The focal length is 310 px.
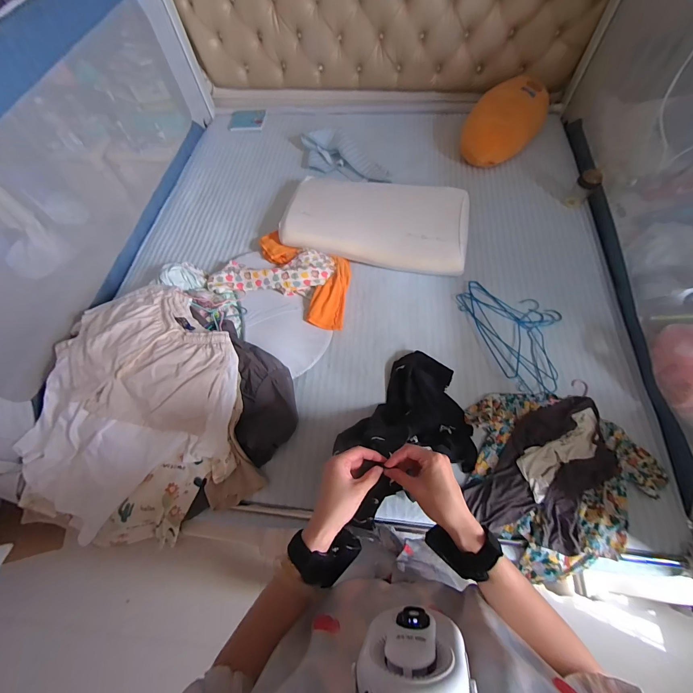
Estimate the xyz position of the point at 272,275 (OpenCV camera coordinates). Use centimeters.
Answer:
(-24.6, -23.6, 104.4)

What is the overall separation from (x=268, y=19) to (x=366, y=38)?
16.72 inches

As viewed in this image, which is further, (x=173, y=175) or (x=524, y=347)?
(x=173, y=175)

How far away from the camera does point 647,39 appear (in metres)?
1.059

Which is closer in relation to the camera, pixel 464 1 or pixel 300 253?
pixel 300 253

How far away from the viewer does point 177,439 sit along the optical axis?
83.6 centimetres

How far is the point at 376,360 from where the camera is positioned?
99.3cm

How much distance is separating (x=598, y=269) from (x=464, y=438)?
0.805m

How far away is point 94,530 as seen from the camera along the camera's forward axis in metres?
0.834

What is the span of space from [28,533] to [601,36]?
2.794m

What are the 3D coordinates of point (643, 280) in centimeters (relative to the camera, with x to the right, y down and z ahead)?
(99.6, -22.1, 105.5)

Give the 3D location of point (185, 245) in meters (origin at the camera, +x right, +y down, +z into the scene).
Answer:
(-0.651, -0.407, 1.268)

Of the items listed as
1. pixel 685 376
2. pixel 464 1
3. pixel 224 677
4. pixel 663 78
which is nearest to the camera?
pixel 224 677

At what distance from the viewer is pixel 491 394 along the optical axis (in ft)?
2.989

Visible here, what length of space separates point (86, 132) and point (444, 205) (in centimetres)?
174.6

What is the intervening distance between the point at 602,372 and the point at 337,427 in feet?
2.654

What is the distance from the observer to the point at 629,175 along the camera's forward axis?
126.3cm

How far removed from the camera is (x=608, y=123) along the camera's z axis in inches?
50.08

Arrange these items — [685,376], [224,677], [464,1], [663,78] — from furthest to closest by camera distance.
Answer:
[464,1]
[663,78]
[685,376]
[224,677]

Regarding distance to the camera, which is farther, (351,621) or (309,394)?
(309,394)

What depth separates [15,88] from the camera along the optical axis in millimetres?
822

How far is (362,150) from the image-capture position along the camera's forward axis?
54.44 inches

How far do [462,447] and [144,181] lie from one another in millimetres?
1901
